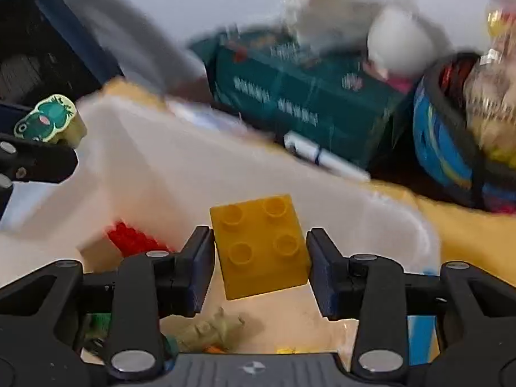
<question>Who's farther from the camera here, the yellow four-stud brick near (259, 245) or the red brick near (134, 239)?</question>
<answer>The red brick.</answer>
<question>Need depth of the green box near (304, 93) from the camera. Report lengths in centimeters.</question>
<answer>50.4 cm.</answer>
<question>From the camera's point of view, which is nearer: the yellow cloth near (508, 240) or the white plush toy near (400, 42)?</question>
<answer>The yellow cloth.</answer>
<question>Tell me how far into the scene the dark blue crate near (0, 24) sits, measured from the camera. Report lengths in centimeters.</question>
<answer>53.3 cm.</answer>
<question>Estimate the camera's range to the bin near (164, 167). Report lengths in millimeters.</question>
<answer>309 mm.</answer>
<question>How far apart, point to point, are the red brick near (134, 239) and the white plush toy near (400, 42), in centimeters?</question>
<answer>37.5 cm.</answer>
